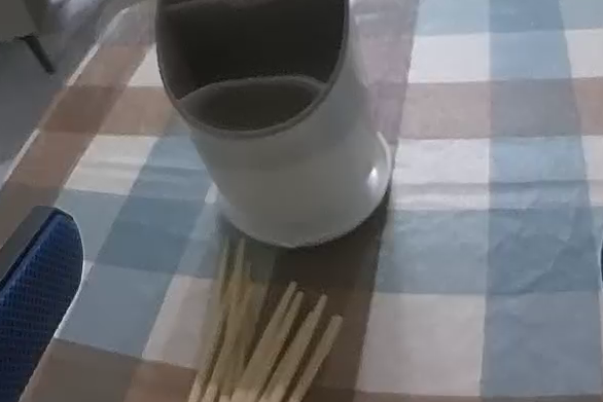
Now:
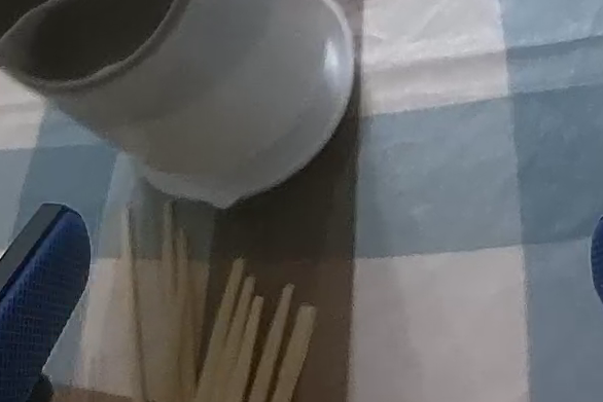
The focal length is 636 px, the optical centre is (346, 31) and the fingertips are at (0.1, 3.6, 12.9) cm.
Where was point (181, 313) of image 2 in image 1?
[242, 314]
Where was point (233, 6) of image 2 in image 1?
[337, 115]
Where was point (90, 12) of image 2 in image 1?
[249, 95]
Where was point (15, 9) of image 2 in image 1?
[196, 81]
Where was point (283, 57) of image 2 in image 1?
[352, 157]
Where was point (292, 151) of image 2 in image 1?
[340, 222]
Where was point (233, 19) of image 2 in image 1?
[334, 123]
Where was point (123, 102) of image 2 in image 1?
[254, 154]
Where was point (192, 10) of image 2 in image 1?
[321, 109]
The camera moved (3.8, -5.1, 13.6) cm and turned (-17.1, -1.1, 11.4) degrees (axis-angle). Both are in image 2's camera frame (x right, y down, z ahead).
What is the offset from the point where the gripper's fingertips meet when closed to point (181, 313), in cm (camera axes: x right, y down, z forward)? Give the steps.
Match in image 1: (242, 314)
Lens distortion: noticeable, but triangulation still works here
Corrected for the turn = (242, 314) rotated by (17.1, 1.1, -11.4) degrees = (298, 121)
Shift in y = 121 - 313 = -192 px
Pixels from centre = 121 - 31 = 90 px
Depth = (focal length * move down - pixels from centre * move ahead) / shift = (636 * (-5.1) - 90 * 13.6) / (-192) = (-3243.6 - 1224) / (-192) = -4467.6 / (-192) = 23.3 cm
Right of the camera: about -6.6 cm
Down from the camera: about 11.4 cm
Offset = (right, down, depth) - fingertips = (-6.6, 11.4, 23.3) - (0.1, 3.6, 12.9) = (-6.7, 7.8, 10.4) cm
Would the fingertips close on that exact spot? no
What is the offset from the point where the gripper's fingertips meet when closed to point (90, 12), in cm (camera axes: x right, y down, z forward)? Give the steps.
Match in image 1: (249, 95)
Lens distortion: too large to triangulate
Depth by eye: about 19.6 cm
Right of the camera: about -8.4 cm
Down from the camera: about -0.6 cm
Offset = (right, down, depth) - fingertips = (-8.4, -0.6, 19.6) - (0.1, 3.6, 12.9) = (-8.5, -4.2, 6.7) cm
Would the fingertips close on that exact spot? no
